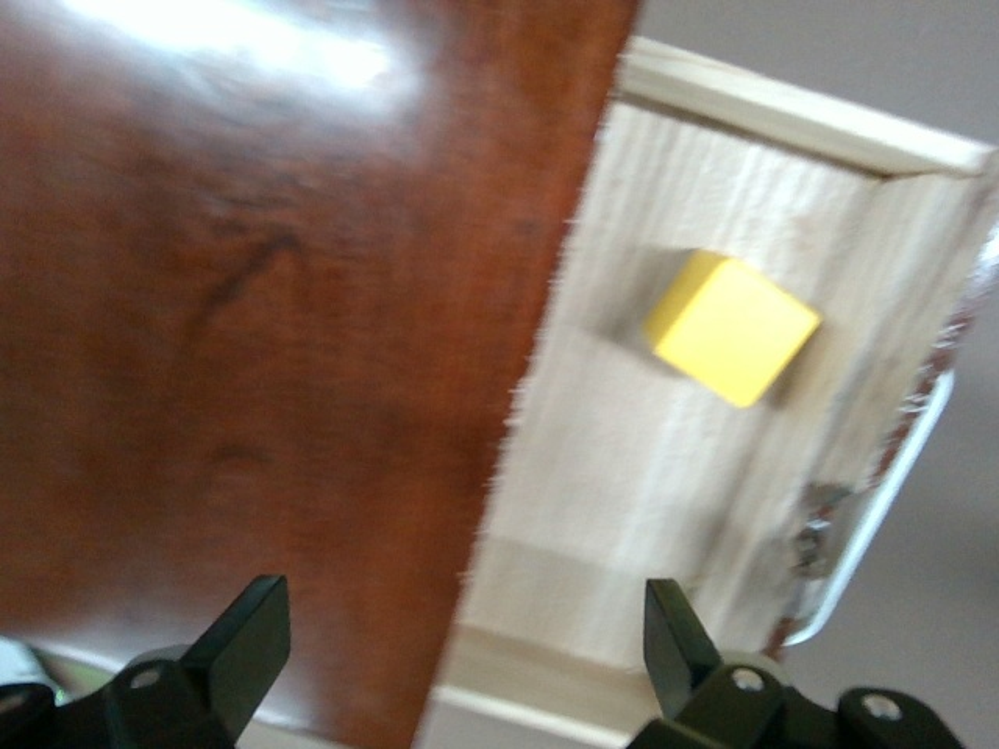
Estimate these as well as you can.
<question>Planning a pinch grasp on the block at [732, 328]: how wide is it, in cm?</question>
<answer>6.4 cm</answer>
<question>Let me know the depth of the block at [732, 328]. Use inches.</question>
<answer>10.0 in</answer>
